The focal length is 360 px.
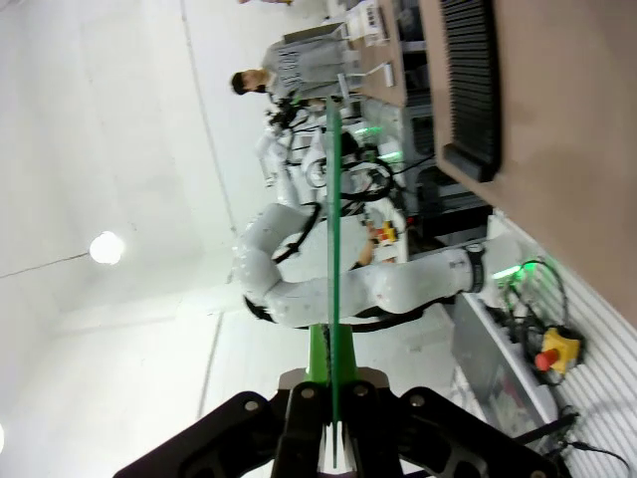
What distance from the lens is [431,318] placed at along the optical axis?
3711 millimetres

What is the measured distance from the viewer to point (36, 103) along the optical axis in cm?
390.2

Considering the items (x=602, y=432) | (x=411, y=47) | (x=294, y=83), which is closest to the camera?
(x=602, y=432)

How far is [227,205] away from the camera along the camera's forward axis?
5.384 metres

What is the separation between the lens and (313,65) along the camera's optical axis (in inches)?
99.76

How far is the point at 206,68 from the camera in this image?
14.258 feet

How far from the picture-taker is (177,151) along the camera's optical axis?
4837 millimetres

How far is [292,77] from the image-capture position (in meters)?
2.585

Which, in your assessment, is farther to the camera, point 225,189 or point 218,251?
point 218,251

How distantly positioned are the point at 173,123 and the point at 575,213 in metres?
5.177

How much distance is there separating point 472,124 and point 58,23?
583.9 centimetres

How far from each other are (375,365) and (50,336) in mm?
4738

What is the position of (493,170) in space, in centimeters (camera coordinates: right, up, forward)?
(31.8, 14.1, 59.4)

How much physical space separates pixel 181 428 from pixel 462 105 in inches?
132.61

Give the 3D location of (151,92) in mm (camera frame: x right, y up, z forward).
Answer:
(-2374, 2190, 4332)

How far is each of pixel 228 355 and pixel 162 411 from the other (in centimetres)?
96.6

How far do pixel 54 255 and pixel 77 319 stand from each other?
1121 millimetres

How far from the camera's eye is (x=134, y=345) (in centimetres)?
395.4

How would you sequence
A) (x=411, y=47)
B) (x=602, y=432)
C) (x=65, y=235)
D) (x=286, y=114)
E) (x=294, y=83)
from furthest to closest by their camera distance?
(x=65, y=235) > (x=294, y=83) > (x=286, y=114) > (x=411, y=47) > (x=602, y=432)

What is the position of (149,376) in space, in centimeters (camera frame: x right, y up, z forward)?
(-188.0, -143.1, 346.6)

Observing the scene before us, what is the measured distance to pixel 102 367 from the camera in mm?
3622

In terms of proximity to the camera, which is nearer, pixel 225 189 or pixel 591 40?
pixel 591 40
